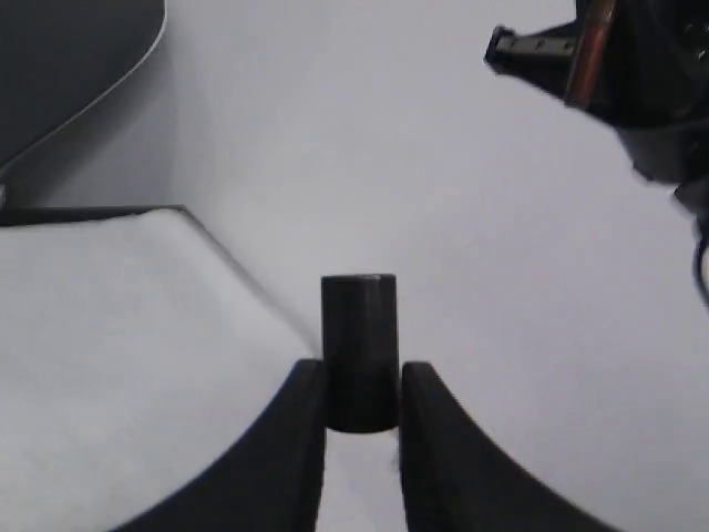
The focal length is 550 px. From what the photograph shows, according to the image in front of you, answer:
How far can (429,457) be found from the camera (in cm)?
8.4

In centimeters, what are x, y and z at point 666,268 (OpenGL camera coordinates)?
(33.9, -2.9, -60.1)

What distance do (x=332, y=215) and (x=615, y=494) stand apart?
0.488 metres

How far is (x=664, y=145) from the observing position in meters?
0.264

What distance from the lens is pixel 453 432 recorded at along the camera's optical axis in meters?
0.085

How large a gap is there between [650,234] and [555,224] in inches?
3.87

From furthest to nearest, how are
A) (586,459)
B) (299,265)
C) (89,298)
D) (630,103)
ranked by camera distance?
(299,265) > (586,459) > (89,298) > (630,103)

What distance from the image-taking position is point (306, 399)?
0.095m

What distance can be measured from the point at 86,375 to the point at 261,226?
0.353m

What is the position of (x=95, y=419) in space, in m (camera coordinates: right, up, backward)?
(-0.220, -0.151, -0.469)

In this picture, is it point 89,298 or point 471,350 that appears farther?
point 471,350

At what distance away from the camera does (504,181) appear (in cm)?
66.3

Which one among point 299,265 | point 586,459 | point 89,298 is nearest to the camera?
point 89,298

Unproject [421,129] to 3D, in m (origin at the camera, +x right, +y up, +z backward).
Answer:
(0.084, 0.143, -0.692)

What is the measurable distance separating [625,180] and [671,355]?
0.200m

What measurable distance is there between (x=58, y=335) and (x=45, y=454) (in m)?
0.129

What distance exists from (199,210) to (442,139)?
39.0cm

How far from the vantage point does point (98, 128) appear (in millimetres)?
885

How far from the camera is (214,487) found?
7.0 cm

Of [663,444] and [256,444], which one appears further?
[663,444]

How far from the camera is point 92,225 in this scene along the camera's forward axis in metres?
0.684

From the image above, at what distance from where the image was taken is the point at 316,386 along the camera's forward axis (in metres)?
0.100

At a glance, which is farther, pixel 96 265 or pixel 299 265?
pixel 299 265
